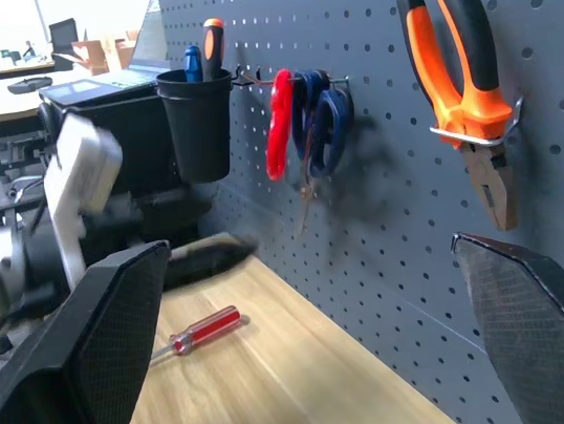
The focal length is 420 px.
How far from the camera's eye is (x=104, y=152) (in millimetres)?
218

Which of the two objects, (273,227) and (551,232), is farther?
(273,227)

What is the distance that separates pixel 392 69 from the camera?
28.9 centimetres

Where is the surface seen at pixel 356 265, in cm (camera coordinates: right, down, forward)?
(7.2, 5.1, 40.0)

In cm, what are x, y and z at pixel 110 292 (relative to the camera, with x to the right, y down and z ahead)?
(-3.1, 1.4, 7.3)

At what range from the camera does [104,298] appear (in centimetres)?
7.2

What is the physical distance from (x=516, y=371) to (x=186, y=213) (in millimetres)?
242

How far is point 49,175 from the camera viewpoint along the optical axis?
23.3cm

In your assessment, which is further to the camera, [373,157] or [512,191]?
[373,157]

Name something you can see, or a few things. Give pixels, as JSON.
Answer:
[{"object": "dark laptop", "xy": [102, 80]}]

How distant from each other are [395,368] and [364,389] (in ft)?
0.13

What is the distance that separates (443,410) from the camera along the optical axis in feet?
1.18

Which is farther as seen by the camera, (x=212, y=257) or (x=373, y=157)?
(x=373, y=157)

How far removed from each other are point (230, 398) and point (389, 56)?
326mm

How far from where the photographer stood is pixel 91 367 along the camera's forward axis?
0.210 feet

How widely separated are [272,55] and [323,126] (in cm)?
14.4

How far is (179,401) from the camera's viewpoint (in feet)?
1.28

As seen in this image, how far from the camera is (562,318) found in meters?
0.07
